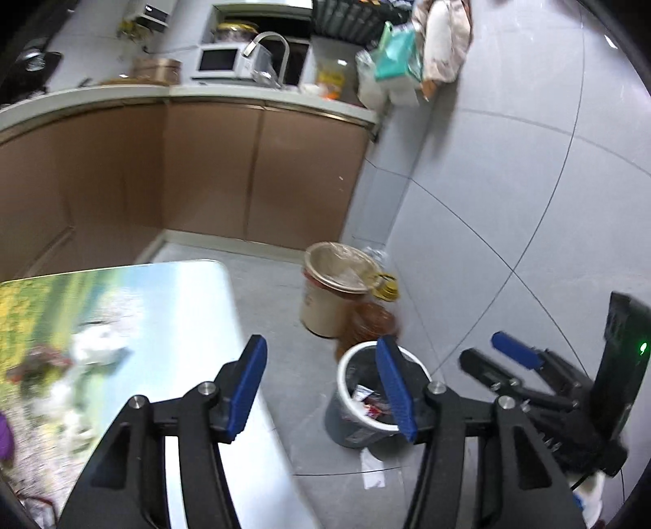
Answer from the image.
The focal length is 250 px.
Operator: The spot at pixel <112, 215> closer than 33 centimetres to the lens? Reply YES or NO.
Robot: NO
Operator: Estimate the distance that separates the spot at pixel <415, 110> and the printed landscape cover at <167, 306>.
Robot: Approx. 91.3 centimetres
Operator: how far apart the spot at pixel <510, 126> and the spot at pixel <204, 273>
Robot: Approx. 70.1 centimetres
Operator: What depth would a depth sensor at the camera report for the printed landscape cover at <167, 306>?
Robot: Approx. 31.2 centimetres
Operator: Does the spot at pixel <271, 408> sit beyond the 38 centimetres mark from the camera? Reply YES or NO.
Robot: YES
